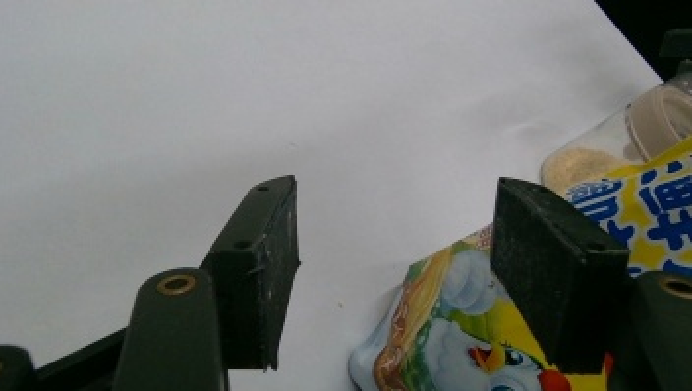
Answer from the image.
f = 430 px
- Where in the image can you see the pouch?
- column 685, row 224
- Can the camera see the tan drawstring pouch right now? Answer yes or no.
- No.
